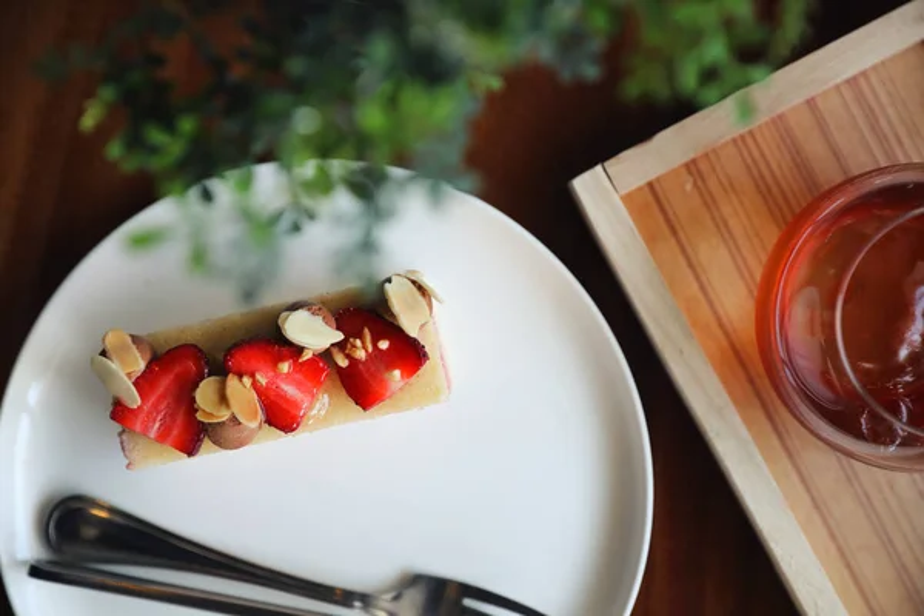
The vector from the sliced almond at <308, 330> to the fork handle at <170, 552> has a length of 8.6cm.
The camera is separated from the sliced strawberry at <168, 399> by 41.4cm.
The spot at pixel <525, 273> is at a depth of 43.5cm.
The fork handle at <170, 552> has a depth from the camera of 43.1cm.
